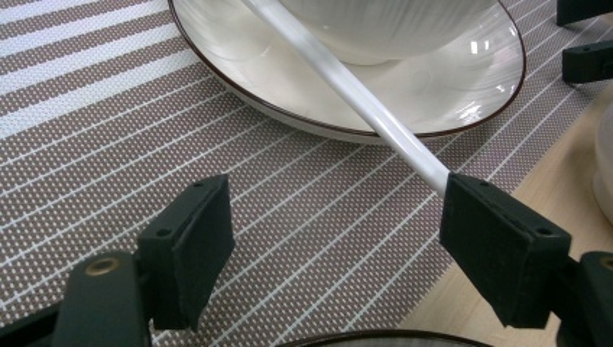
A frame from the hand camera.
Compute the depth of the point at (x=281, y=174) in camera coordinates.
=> About 13.7 cm
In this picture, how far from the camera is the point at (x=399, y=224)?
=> About 13.4 cm
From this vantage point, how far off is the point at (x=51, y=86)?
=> About 14.0 cm
